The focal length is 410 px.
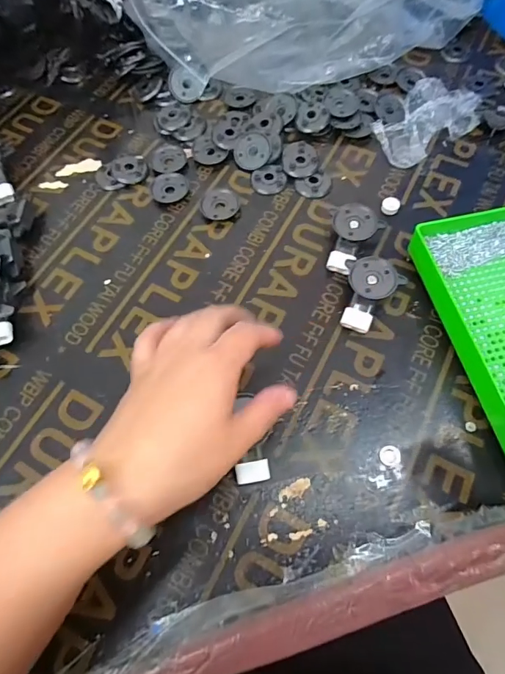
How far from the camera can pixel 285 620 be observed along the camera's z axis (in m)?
0.282

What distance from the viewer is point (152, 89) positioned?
522 millimetres

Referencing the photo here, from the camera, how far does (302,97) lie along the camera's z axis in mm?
498

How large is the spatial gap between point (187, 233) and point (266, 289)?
0.357ft

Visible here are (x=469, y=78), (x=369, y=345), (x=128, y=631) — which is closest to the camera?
(x=128, y=631)

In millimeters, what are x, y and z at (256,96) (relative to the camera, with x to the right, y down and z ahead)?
(5, -306, 522)

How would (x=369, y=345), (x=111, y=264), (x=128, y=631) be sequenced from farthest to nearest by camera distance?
(x=111, y=264) → (x=369, y=345) → (x=128, y=631)

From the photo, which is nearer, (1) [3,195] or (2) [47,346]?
(2) [47,346]

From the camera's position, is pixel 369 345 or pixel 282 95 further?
pixel 282 95

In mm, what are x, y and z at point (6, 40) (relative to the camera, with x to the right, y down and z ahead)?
(-302, -366, 505)

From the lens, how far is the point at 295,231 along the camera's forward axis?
43.1cm

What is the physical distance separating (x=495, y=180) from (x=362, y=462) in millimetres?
349

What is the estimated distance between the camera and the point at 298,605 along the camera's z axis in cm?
28.7

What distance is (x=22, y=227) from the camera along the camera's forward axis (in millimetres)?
423

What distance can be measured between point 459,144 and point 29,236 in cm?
49.6

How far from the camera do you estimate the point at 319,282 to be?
0.406 metres

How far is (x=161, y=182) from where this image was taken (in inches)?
18.17

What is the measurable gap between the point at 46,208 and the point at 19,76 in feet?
0.757

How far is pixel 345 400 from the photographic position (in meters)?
0.354

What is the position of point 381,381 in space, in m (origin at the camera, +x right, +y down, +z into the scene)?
(0.113, 0.039, 0.360)

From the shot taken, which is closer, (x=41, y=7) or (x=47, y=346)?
(x=47, y=346)

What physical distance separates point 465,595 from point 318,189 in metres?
0.966

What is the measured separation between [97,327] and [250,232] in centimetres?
18.4
